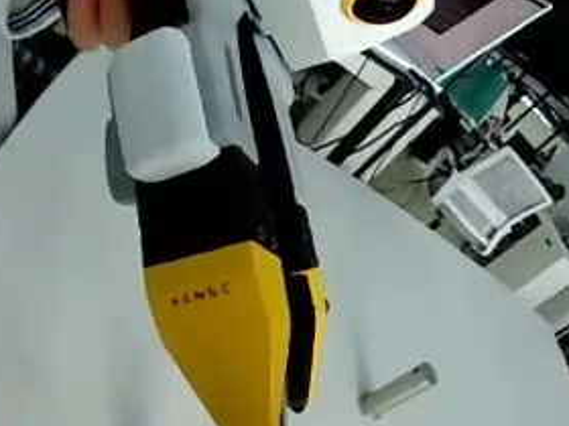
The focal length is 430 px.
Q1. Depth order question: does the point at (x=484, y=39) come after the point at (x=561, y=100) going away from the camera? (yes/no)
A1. no

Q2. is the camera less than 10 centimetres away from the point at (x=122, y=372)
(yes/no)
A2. no

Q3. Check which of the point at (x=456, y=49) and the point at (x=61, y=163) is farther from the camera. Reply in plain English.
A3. I think the point at (x=456, y=49).

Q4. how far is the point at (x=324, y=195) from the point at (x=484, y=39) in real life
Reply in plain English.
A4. Somewhere around 36.2 centimetres.

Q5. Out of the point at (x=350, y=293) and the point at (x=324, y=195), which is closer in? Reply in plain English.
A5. The point at (x=350, y=293) is nearer the lens.

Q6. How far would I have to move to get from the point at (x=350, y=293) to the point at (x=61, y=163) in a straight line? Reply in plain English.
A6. Close to 28.6 centimetres.

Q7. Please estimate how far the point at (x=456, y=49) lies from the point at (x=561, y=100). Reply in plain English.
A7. I'd say 583.4 centimetres.

